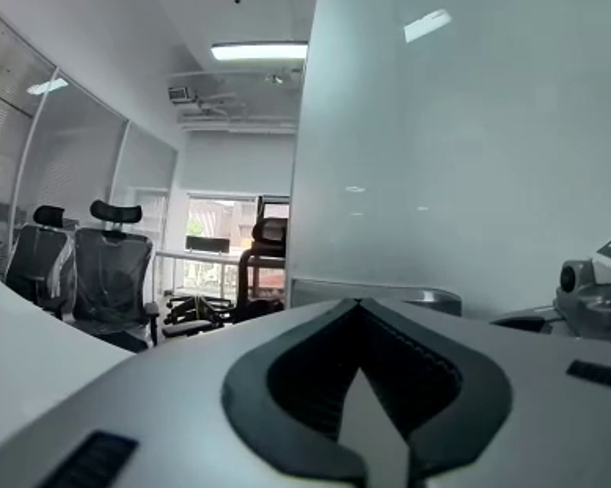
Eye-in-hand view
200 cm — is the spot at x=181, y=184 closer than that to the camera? No.
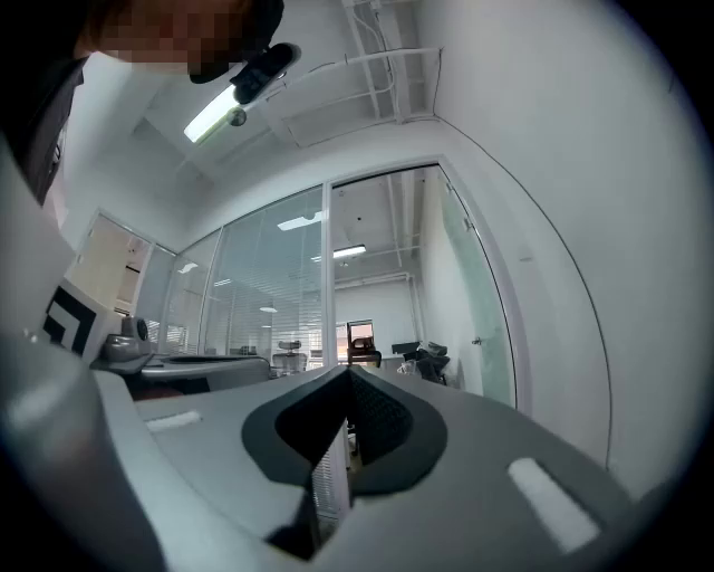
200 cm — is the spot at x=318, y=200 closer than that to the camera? Yes.
